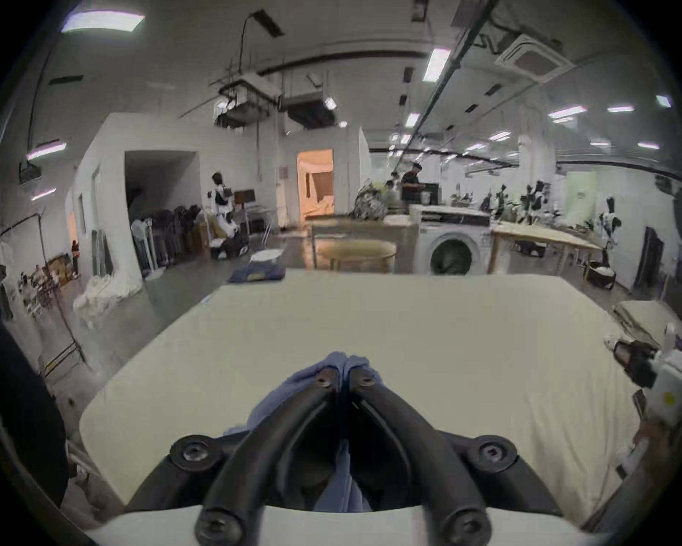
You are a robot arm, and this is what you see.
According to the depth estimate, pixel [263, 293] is 83 centimetres from the camera.
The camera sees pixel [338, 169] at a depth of 587 centimetres.
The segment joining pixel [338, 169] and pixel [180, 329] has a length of 631 centimetres.
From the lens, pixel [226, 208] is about 327 centimetres away.
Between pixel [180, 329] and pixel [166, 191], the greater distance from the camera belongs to pixel [166, 191].
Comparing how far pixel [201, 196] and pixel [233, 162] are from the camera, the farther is pixel [233, 162].
